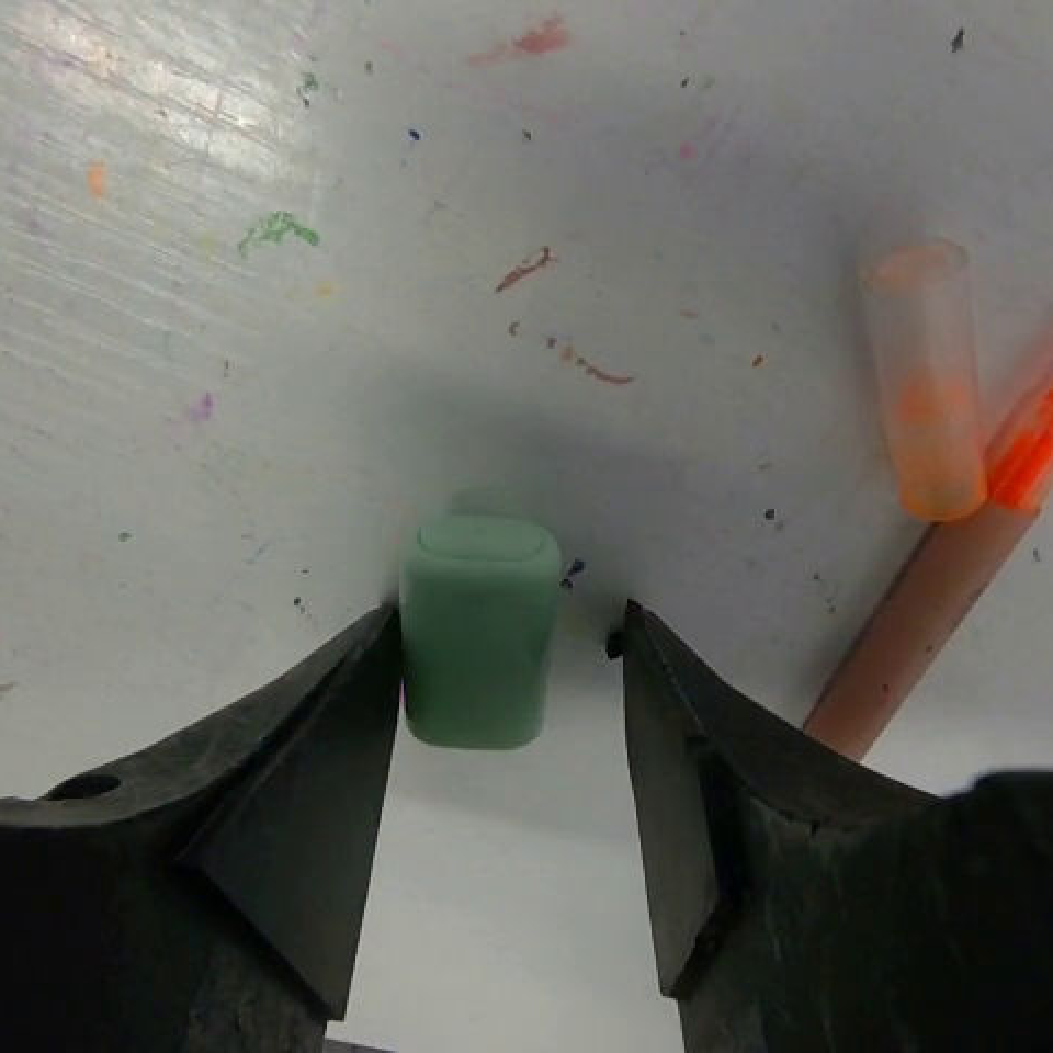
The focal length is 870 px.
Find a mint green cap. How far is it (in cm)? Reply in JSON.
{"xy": [479, 628], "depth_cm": 12.9}
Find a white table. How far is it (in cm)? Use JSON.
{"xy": [150, 264], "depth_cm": 11.2}
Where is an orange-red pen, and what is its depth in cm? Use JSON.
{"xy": [950, 571], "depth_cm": 13.5}
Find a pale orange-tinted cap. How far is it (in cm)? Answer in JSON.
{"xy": [922, 378], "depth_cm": 11.5}
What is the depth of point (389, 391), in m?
0.124
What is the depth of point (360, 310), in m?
0.116
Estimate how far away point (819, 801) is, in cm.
6.9
